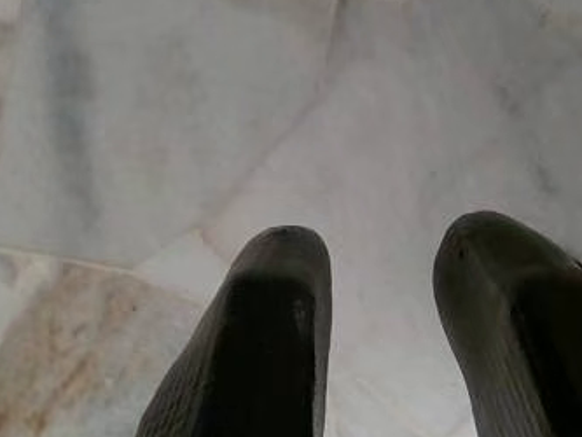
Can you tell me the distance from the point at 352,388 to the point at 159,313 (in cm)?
21.9

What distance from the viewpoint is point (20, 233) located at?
811mm

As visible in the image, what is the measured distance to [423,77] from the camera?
70.7cm

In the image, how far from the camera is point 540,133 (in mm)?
679

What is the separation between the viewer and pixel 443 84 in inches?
27.63

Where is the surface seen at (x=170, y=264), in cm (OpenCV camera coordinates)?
(-12.7, 4.9, 76.7)

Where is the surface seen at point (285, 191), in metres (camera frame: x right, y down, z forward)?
(-0.004, -0.028, 0.739)

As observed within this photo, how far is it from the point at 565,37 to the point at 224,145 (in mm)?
362

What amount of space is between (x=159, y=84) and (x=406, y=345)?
0.380 metres

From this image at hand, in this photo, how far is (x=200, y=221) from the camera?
76.1cm

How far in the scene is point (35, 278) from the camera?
0.804 metres

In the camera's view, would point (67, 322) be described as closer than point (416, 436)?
No

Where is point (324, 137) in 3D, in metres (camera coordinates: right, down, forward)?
(0.035, -0.083, 0.730)

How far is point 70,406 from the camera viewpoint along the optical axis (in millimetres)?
789

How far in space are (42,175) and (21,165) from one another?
29mm

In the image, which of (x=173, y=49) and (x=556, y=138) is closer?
(x=556, y=138)

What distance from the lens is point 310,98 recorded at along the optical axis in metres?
0.735

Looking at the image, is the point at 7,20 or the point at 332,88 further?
the point at 7,20

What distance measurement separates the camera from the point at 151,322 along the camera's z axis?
2.528 ft

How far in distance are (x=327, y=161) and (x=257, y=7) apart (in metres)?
0.182

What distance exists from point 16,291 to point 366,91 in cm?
44.3
